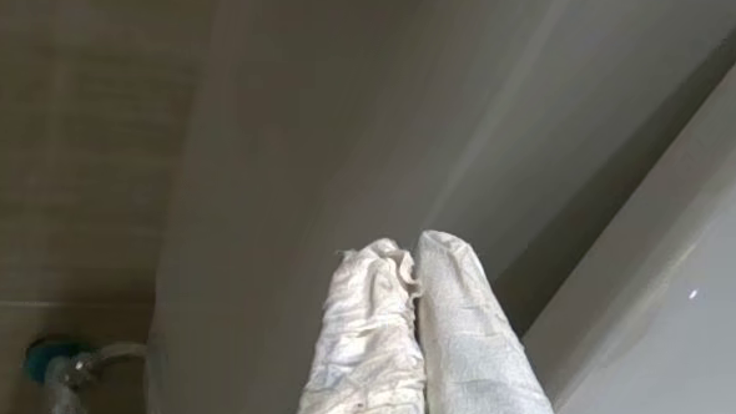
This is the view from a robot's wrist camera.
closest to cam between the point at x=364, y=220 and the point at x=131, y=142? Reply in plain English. Closer: the point at x=364, y=220
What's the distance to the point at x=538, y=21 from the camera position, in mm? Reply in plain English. Its depth is about 161 mm.
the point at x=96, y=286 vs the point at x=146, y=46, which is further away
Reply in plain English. It would be the point at x=96, y=286.
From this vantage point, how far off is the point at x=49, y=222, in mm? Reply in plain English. 509 mm, roughly.
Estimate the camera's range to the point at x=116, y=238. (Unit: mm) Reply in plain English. The camera is 534 mm from the point at x=116, y=238.
